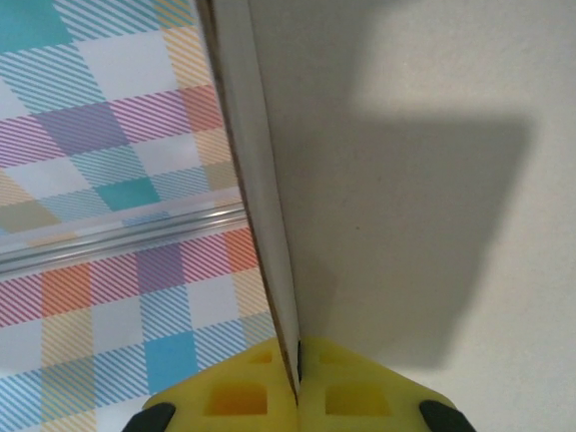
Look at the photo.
distance from the surface at (51,139) to the surface at (193,323) = 38.4 centimetres
nearer item, the surface at (51,139) vs the surface at (193,323) = the surface at (51,139)
measured depth of the surface at (192,45) = 43.7 centimetres
farther item, the surface at (70,408) vs the surface at (53,34) = the surface at (70,408)
the surface at (49,251) camera range = 74.6 centimetres
